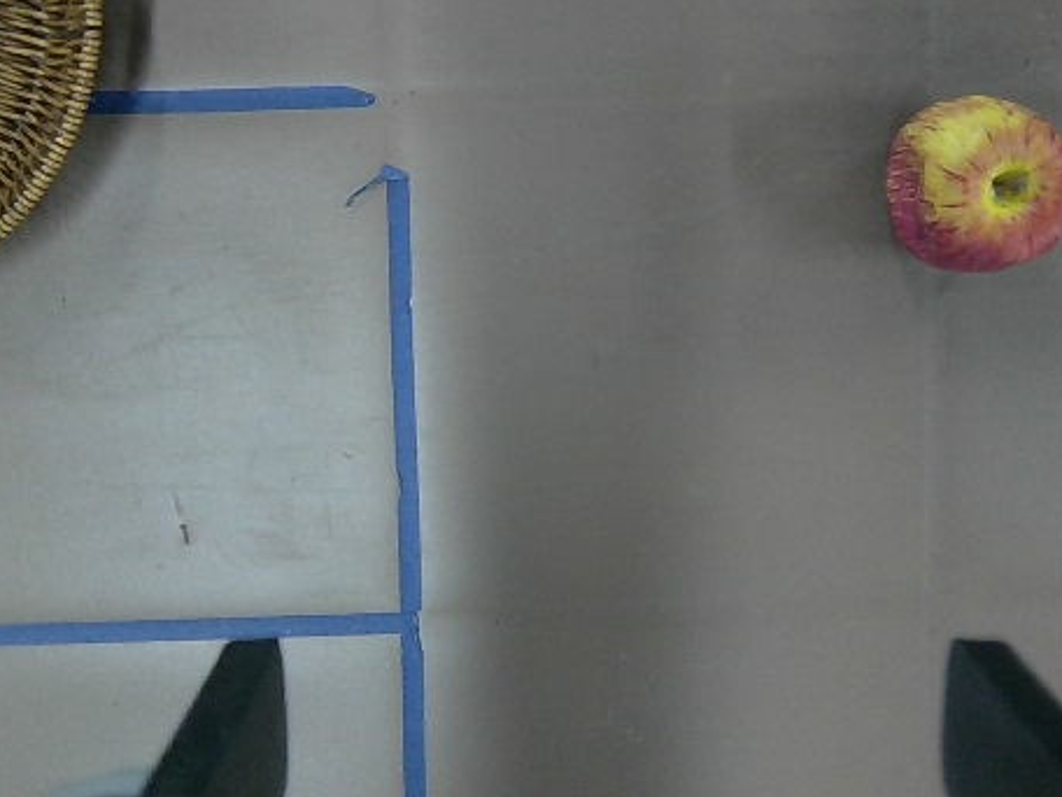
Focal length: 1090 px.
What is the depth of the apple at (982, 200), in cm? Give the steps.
True span: about 6.9 cm
Edge pixels: (982, 96), (982, 271)
Apparent span = 271 - 96 = 175 px
Distance = focal length * true span / apparent span = 1090 * 6.9 / 175 = 43.0 cm
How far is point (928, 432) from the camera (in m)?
0.496
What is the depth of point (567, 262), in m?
0.485
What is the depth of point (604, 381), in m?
0.491
